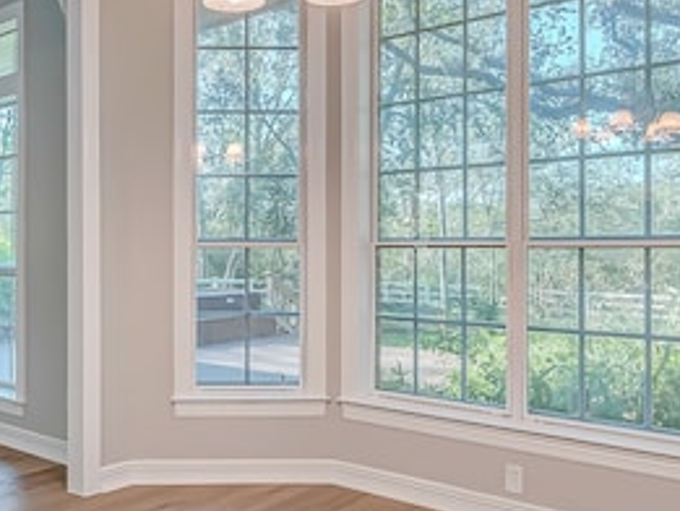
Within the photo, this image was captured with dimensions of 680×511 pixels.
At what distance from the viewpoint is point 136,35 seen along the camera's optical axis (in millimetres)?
3821

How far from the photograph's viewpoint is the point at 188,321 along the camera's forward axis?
4.00 m

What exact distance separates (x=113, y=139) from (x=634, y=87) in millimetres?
2271

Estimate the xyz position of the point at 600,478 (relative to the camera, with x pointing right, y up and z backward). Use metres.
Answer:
(0.97, -0.87, -3.47)

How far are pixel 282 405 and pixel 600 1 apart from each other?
2.31 meters

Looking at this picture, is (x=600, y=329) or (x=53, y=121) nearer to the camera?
(x=600, y=329)

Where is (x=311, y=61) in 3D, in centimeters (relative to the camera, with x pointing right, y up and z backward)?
(-16, 97, -396)

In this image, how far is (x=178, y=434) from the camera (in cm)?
398

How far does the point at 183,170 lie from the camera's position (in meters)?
3.93

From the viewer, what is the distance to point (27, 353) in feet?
14.3

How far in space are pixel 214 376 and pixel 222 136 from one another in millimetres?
1233

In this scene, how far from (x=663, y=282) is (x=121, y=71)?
2526 mm

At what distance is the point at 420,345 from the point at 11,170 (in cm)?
261

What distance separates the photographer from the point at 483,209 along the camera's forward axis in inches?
148

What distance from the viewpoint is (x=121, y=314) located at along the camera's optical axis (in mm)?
3841

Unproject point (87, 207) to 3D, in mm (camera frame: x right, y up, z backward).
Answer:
(-1228, 232, -3669)

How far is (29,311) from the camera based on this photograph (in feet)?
14.2

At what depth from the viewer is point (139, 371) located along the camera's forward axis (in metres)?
3.91

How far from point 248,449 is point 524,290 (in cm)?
153
